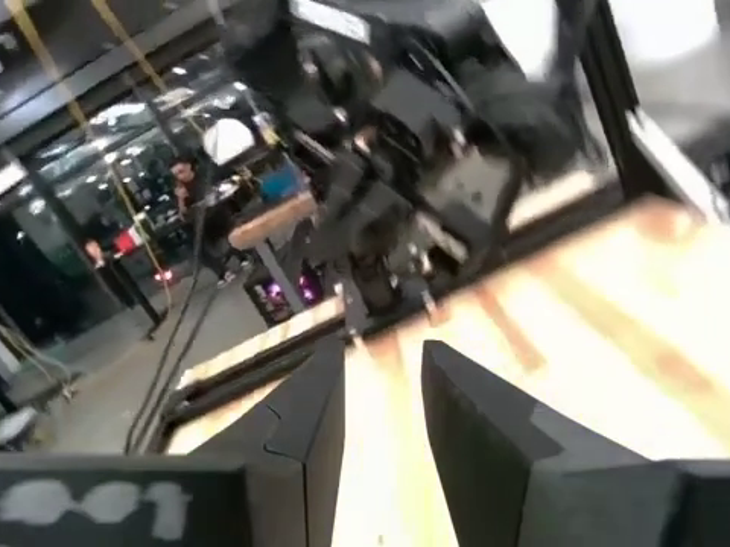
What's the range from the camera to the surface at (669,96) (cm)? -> About 70 centimetres
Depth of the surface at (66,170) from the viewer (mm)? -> About 4184 millimetres
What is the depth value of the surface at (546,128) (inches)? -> About 14 inches
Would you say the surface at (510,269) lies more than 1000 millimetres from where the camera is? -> No
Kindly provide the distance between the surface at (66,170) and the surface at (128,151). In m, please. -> About 0.57 metres
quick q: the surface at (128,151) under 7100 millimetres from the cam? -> Yes
